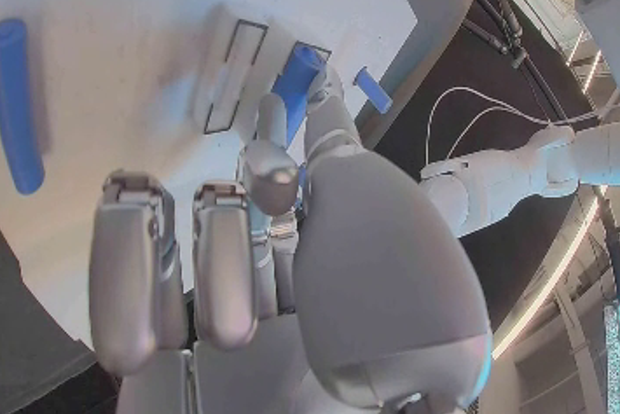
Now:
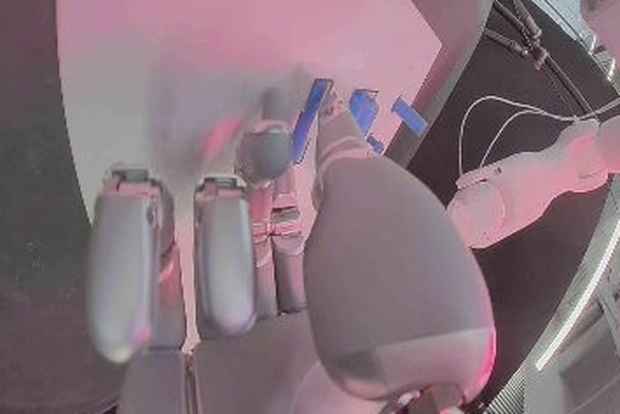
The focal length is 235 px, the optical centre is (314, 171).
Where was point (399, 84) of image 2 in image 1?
[365, 55]
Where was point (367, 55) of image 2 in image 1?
[324, 10]
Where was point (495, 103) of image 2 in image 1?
[467, 95]
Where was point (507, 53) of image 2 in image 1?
[485, 47]
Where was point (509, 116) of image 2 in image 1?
[480, 110]
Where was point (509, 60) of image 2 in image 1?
[486, 54]
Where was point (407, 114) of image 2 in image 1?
[373, 91]
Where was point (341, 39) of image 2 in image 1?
out of view
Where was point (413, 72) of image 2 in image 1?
[382, 45]
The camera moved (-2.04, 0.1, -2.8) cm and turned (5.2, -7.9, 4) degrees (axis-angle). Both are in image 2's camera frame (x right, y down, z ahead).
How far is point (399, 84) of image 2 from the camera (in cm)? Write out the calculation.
In image 1: (365, 55)
Lens distortion: too large to triangulate
Estimated depth ≈ 25.0 cm
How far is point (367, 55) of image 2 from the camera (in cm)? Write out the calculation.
In image 1: (324, 10)
Lens distortion: too large to triangulate
Estimated depth ≈ 17.0 cm
